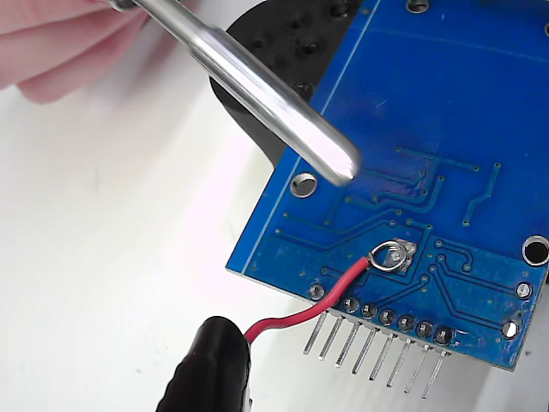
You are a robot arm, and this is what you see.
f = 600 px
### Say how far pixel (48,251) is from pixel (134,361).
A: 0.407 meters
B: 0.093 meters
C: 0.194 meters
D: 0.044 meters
B

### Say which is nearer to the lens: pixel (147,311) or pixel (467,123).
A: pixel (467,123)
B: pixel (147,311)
A

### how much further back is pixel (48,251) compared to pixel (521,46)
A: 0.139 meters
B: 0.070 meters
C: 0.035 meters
A

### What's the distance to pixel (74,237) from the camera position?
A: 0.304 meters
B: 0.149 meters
A

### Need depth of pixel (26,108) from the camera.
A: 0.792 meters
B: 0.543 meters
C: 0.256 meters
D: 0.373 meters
D

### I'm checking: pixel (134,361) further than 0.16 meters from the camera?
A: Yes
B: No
A

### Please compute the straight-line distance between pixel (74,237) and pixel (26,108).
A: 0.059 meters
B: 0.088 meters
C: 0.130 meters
C

